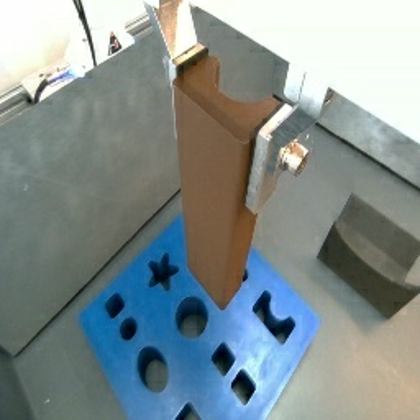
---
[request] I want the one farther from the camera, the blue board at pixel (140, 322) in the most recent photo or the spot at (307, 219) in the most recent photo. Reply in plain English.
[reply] Of the blue board at pixel (140, 322) in the most recent photo and the spot at (307, 219) in the most recent photo, the one with the larger depth is the spot at (307, 219) in the most recent photo.
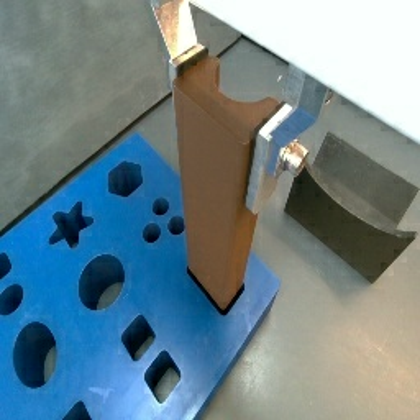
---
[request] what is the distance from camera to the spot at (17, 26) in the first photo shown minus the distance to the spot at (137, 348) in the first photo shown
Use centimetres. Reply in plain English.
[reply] The depth gap between the spot at (137, 348) in the first photo shown and the farther spot at (17, 26) in the first photo shown is 21.1cm.
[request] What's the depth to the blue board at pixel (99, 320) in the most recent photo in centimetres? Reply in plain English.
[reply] The camera sees the blue board at pixel (99, 320) in the most recent photo at a depth of 22.4cm.
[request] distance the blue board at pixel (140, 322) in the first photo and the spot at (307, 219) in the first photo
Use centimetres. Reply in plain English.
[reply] In the real scene, the blue board at pixel (140, 322) in the first photo and the spot at (307, 219) in the first photo are separated by 31.7cm, point to point.
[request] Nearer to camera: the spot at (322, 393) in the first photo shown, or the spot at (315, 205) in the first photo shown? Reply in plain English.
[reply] Comparing how far the spot at (322, 393) in the first photo shown and the spot at (315, 205) in the first photo shown are from the camera, the nearer is the spot at (322, 393) in the first photo shown.
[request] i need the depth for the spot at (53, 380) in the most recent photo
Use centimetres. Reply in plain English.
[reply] The camera's distance to the spot at (53, 380) in the most recent photo comes out to 20.2cm.
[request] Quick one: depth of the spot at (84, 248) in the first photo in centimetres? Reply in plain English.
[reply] The spot at (84, 248) in the first photo is at a depth of 38.8cm.
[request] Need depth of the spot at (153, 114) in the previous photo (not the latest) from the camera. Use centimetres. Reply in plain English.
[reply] The z-distance from the camera to the spot at (153, 114) in the previous photo (not the latest) is 42.5cm.
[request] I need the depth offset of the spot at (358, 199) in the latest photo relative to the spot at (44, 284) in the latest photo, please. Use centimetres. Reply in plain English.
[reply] From the viewpoint, the spot at (358, 199) in the latest photo is farther than the spot at (44, 284) in the latest photo by approximately 11.0cm.
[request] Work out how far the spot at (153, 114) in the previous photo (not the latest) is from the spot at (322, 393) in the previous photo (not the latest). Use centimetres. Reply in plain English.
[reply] The distance from the spot at (153, 114) in the previous photo (not the latest) to the spot at (322, 393) in the previous photo (not the latest) is 39.5cm.
